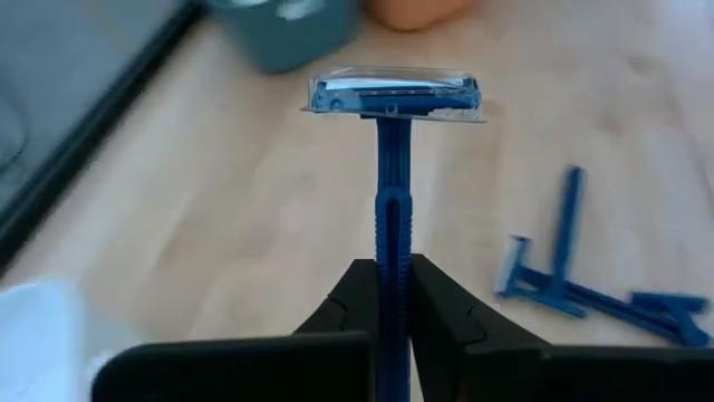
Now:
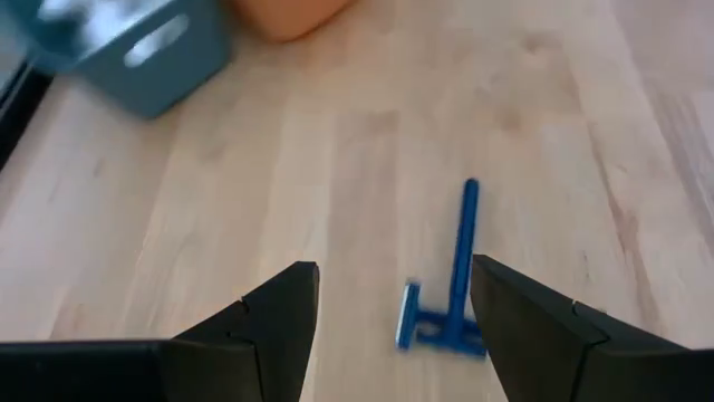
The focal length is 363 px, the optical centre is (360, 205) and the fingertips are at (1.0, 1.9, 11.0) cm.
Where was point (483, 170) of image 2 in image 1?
[584, 161]
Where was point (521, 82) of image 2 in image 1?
[624, 94]
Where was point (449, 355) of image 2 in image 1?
[545, 310]
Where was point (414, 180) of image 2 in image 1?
[519, 161]
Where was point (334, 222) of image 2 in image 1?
[442, 184]
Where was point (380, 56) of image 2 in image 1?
[491, 56]
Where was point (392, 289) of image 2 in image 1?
[493, 245]
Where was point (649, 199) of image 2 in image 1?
out of view
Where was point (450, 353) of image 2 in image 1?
[546, 308]
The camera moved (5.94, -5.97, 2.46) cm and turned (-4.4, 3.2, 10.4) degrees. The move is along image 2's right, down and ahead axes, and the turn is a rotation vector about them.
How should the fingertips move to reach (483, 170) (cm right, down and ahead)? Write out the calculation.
Match in image 1: (584, 161)
Lens distortion: small
Corrected for the turn = (584, 161) rotated by (4.4, -3.2, -10.4) degrees = (547, 97)
Disparity in y = 97 − 170 = -73 px
Pixels from centre = 97 − 205 = -108 px
Depth = (focal length × move down − pixels from centre × move ahead) ÷ disparity = (363 × (-5.97) − (-108) × 2.46) ÷ (-73) = (-2167.11 − (-265.68)) ÷ (-73) = -1901.43 ÷ (-73) = 26.0 cm
Right of the camera = (x − centre x) × depth ÷ focal length = (483 − 360) × 26.0 ÷ 363 = 8.8 cm
Down from the camera = (y − centre y) × depth ÷ focal length = (170 − 205) × 26.0 ÷ 363 = -2.5 cm
Offset = (right, down, depth) − fingertips = (8.8, -2.5, 26.0) − (1.0, 1.9, 11.0) = (7.8, -4.4, 15.0) cm
If I closed now, would that point be between the fingertips? no
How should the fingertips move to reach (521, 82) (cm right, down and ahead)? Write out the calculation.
Match in image 1: (624, 94)
Lens distortion: small
Corrected for the turn = (624, 94) rotated by (4.4, -3.2, -10.4) degrees = (576, 23)
Disparity in y = 23 − 82 = -59 px
Pixels from centre = 23 − 205 = -182 px
Depth = (focal length × move down − pixels from centre × move ahead) ÷ disparity = (363 × (-5.97) − (-182) × 2.46) ÷ (-59) = (-2167.11 − (-447.72)) ÷ (-59) = -1719.39 ÷ (-59) = 29.1 cm
Right of the camera ≈ 13.1 cm
Down from the camera ≈ -10.0 cm
Offset = (right, down, depth) − fingertips = (13.1, -10.0, 29.1) − (1.0, 1.9, 11.0) = (12.1, -11.9, 18.1) cm
If I closed now, would that point be between the fingertips? no
